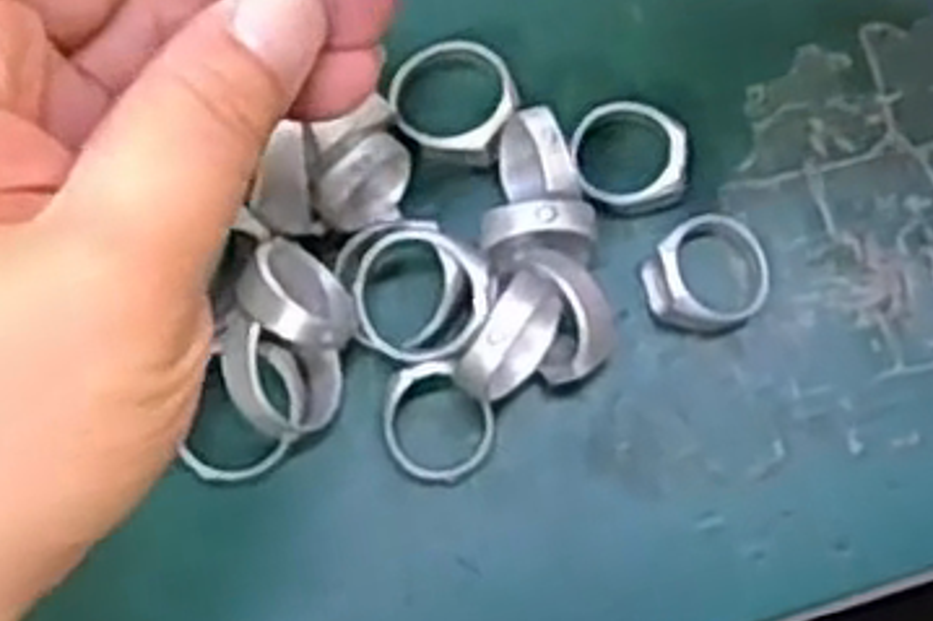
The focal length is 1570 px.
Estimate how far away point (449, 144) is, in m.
0.310
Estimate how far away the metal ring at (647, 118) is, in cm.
31.3
